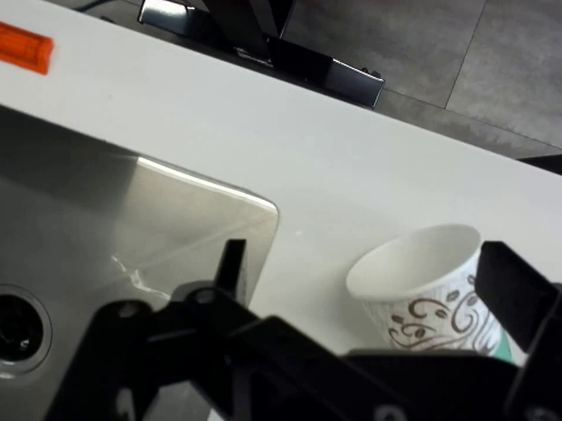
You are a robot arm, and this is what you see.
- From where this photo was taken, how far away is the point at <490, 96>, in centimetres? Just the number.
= 118.3
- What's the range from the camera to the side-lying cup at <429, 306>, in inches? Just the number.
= 9.0
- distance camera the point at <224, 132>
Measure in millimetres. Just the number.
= 323
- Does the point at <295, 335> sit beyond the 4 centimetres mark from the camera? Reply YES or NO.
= YES
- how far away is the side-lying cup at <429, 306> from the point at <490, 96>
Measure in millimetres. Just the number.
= 1137
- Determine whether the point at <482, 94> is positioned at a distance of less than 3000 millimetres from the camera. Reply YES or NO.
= YES
